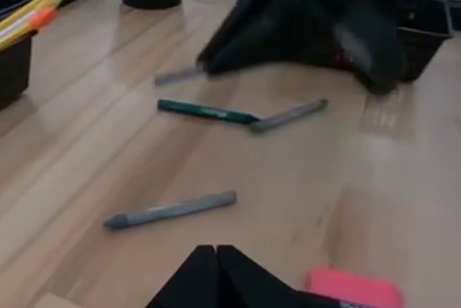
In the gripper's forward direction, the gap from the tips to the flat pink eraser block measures 110 mm.
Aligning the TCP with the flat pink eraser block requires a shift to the right.
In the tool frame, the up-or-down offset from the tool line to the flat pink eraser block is 74 mm down.
